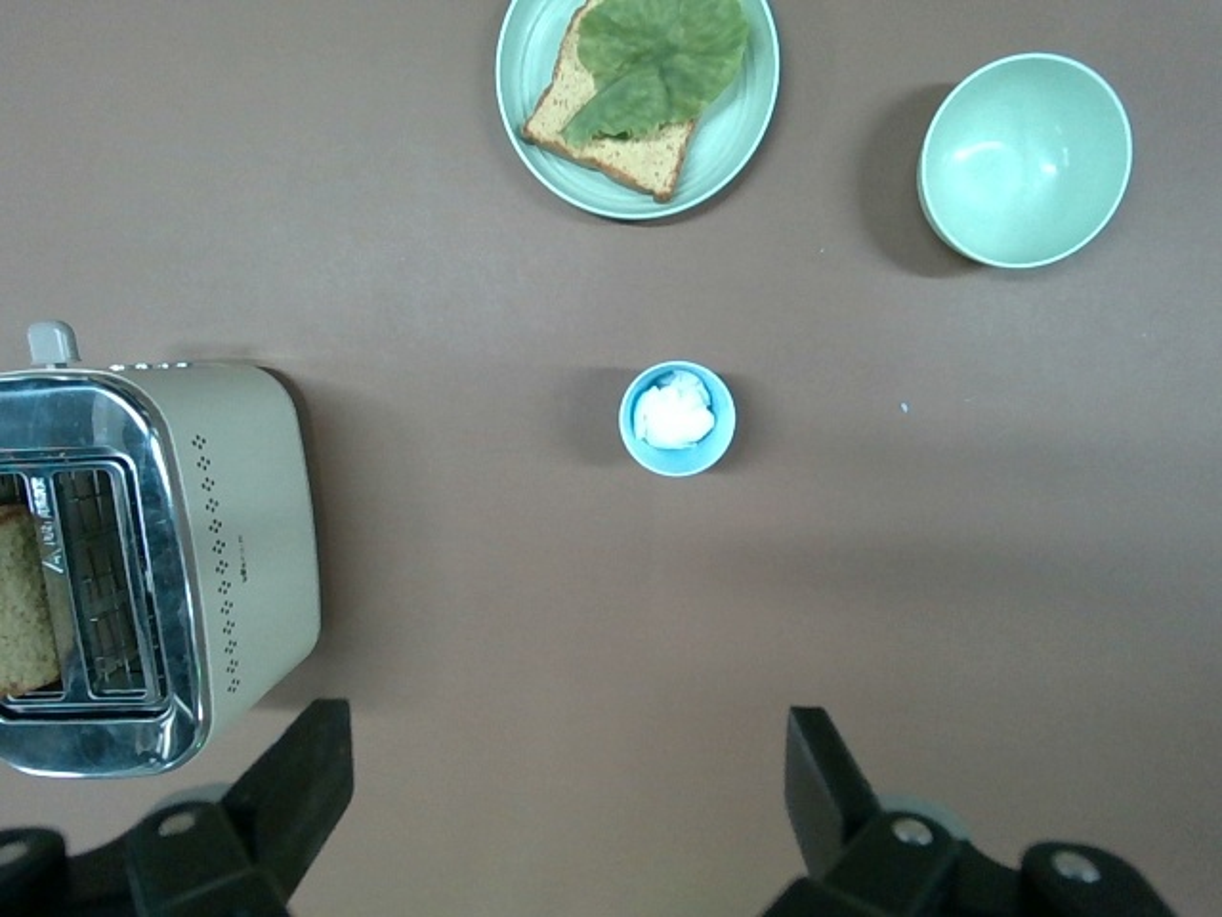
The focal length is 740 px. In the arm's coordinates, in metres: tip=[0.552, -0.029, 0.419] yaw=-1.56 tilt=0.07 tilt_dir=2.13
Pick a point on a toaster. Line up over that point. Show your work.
Toaster: at (159, 476)
Going straight down, the gripper lands at: (634, 479)
Error right in the image: about -0.265 m
Error up in the image: about 0.030 m
Image right, in the arm's axes = (cos(yaw), sin(yaw)) = (cos(-1.56), sin(-1.56)) = (0.011, -1.000)
Image up, in the arm's axes = (-sin(yaw), cos(yaw)) = (1.000, 0.011)
Move = error right * image right + error up * image up = -0.265 * (0.011, -1.000) + 0.030 * (1.000, 0.011) = (0.027, 0.265) m
Target = tip + move = (0.552, -0.029) + (0.027, 0.265) = (0.579, 0.236) m
Distance to move = sqrt(0.027^2 + 0.265^2) = 0.266 m
Lined up before moving (within 0.02 m)? 0.266 >= 0.02, so no
